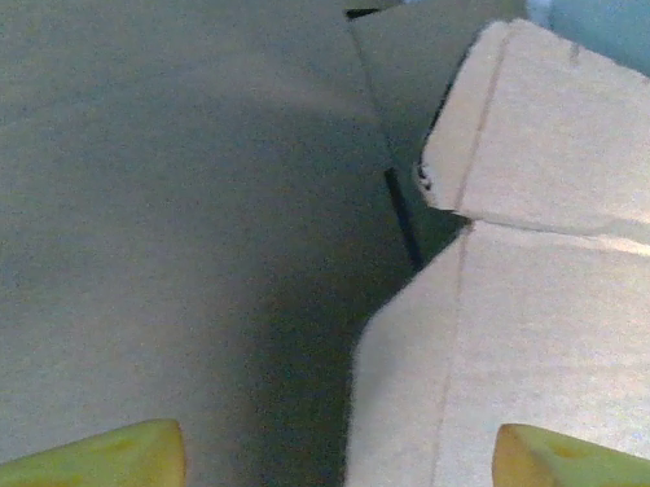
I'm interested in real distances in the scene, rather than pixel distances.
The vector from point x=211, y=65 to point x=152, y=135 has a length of 2.7 cm.
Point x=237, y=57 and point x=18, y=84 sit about 5.8 cm from each other.
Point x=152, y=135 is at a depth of 13.9 cm.
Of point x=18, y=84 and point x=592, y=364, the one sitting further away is point x=592, y=364.
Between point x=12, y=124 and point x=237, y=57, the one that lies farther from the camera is point x=237, y=57.
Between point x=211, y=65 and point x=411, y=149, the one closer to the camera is point x=211, y=65.
